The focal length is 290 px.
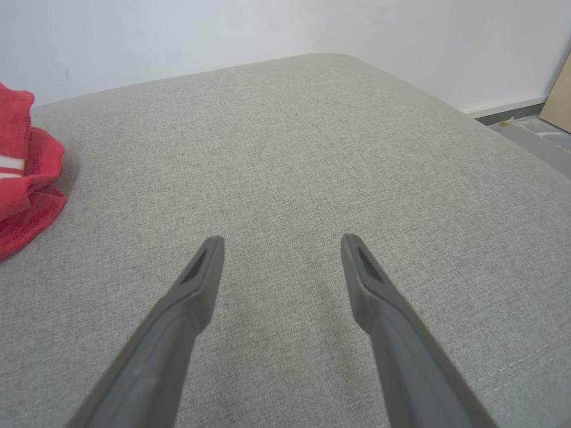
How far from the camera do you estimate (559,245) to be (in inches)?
6.91

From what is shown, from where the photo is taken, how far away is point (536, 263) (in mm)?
167

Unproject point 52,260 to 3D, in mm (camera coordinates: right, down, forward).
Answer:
(-140, 28, 174)

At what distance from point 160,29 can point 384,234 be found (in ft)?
1.87

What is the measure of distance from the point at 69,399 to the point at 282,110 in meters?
0.27

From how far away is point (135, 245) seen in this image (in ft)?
0.59

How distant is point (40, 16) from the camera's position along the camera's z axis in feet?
1.58

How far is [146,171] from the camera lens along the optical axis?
9.00 inches

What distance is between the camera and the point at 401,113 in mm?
293

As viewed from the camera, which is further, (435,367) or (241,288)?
(241,288)

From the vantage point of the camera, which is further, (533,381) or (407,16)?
(407,16)

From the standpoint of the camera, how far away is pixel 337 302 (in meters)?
0.15

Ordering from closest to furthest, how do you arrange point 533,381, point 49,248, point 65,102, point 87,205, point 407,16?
point 533,381 < point 49,248 < point 87,205 < point 65,102 < point 407,16

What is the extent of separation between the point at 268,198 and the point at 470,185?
14.8 cm

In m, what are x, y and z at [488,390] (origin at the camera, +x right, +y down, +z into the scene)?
(0.095, 0.082, 0.124)

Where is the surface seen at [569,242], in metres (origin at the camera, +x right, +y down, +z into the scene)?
(0.184, 0.018, 0.177)

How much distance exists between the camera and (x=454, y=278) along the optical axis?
0.532ft

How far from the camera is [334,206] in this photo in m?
0.20

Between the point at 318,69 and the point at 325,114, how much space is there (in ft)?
0.50

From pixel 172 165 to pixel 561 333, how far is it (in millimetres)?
272

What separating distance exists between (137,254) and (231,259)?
57 mm

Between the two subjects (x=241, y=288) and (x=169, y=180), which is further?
(x=169, y=180)

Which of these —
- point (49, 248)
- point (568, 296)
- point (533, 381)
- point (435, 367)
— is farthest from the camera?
point (49, 248)
